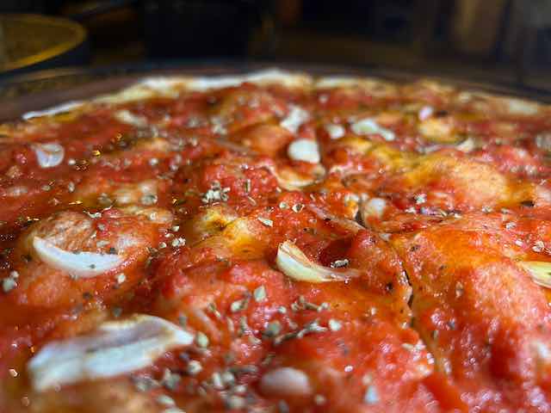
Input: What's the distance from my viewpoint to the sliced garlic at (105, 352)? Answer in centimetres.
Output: about 12 cm
